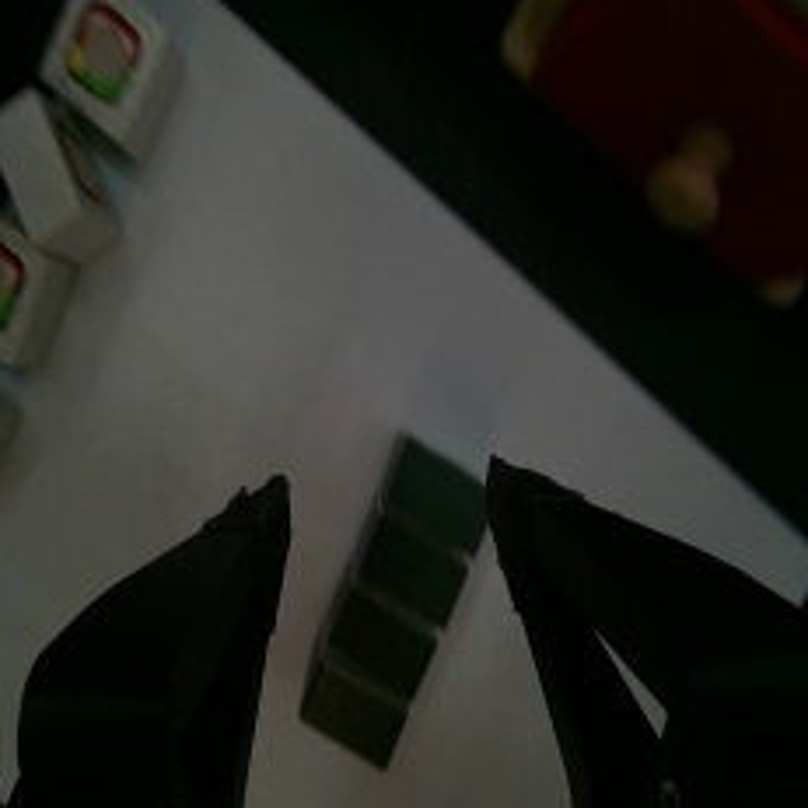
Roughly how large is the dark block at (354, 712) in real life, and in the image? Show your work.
True size ≈ 3.7 cm
Edges: (309, 684), (395, 738)
Apparent size = sqrt((395 - 309)^2 + (738 - 684)^2) = 102 px
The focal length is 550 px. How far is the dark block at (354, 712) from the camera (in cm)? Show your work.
Depth = focal length * true size / apparent size = 550 * 3.7 / 102 = 20.0 cm
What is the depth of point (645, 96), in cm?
19.0
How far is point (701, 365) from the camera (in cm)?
24.5
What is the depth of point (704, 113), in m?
0.18
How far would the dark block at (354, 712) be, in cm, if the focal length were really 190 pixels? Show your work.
Depth = focal length * true size / apparent size = 190 * 3.7 / 102 = 6.9 cm
